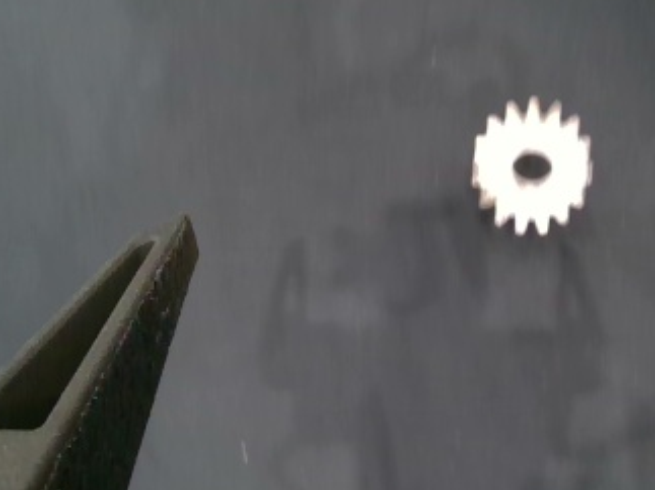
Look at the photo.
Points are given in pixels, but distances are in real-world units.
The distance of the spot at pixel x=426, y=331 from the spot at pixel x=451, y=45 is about 11.2 cm.
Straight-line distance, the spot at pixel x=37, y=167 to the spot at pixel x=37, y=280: 4.5 cm.
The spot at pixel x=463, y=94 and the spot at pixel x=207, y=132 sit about 10.0 cm from each other.
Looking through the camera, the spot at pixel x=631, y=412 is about 25.2 cm away.
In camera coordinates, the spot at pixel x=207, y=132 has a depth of 26.4 cm.
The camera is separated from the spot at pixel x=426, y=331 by 26.0 cm.
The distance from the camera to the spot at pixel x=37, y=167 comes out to 27.1 cm.
